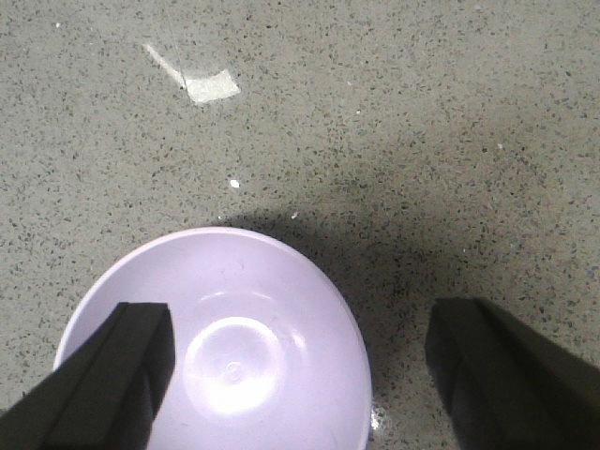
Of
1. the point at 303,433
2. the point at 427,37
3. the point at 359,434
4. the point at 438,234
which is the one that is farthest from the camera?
the point at 427,37

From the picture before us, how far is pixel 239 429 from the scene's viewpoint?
23.2cm

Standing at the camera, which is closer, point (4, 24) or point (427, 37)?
point (427, 37)

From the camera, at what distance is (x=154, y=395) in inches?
3.82

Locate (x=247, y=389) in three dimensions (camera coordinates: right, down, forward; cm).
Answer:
(-2.8, 9.1, 23.7)

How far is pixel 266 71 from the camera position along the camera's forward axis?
0.29 m

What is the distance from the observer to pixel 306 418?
21.9cm

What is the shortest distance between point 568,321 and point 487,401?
0.20 m

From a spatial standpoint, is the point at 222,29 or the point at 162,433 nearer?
the point at 162,433

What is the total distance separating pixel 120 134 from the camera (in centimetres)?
29.0

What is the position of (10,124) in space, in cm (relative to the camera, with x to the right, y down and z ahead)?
(-18.5, -5.5, 29.8)

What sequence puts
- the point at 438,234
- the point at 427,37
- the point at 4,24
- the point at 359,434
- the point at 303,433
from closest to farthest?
the point at 359,434 < the point at 303,433 < the point at 438,234 < the point at 427,37 < the point at 4,24

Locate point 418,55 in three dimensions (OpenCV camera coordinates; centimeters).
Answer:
(7.1, -9.4, 28.6)

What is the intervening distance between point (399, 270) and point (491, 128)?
0.325 feet

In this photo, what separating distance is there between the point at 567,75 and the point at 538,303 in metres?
0.14

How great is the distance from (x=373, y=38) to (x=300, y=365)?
198mm

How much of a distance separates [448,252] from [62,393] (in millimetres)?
218

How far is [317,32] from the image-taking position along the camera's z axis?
29.4 centimetres

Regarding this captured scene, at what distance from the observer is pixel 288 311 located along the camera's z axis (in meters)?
0.23

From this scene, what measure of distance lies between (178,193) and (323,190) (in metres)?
0.09

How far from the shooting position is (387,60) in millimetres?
287

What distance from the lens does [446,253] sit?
259 millimetres

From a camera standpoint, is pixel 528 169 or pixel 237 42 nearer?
pixel 528 169
